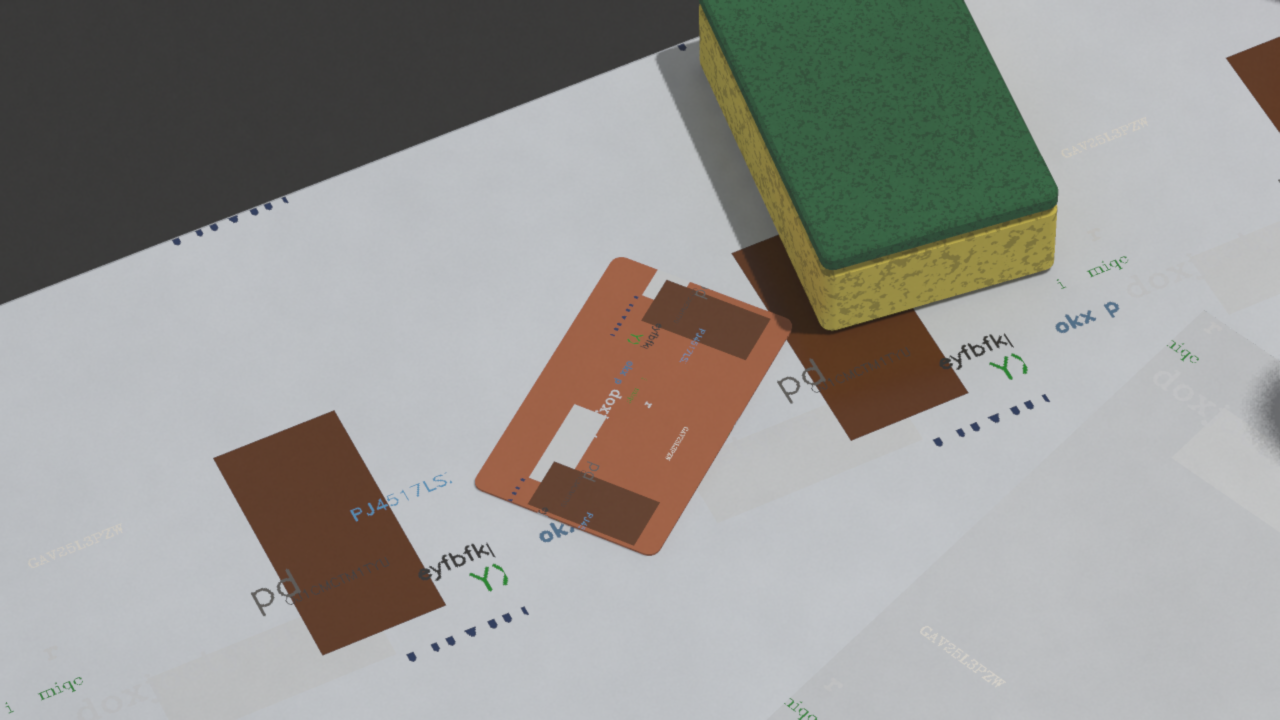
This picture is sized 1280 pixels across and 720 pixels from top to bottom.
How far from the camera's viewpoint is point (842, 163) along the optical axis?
5.263 feet

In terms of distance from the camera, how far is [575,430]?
5.224 feet

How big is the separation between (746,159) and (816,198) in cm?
5.1

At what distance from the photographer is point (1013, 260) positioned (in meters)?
1.612

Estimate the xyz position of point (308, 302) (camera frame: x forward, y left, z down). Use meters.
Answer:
(1.621, 0.089, -0.015)

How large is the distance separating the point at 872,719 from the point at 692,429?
0.103 meters

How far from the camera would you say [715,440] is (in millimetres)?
1589

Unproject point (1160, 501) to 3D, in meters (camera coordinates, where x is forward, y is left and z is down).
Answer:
(1.576, -0.136, 0.037)

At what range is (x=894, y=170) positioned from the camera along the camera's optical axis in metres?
1.602

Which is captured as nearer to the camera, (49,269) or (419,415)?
(419,415)

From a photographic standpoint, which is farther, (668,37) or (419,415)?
(668,37)

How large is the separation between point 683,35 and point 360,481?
95.0cm

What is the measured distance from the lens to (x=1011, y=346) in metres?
1.608

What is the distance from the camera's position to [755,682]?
1.543 m

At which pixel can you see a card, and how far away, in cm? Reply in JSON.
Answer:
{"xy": [634, 406], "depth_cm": 159.7}

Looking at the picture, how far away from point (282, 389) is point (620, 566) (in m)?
0.108

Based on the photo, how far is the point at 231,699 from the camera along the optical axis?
1543 millimetres
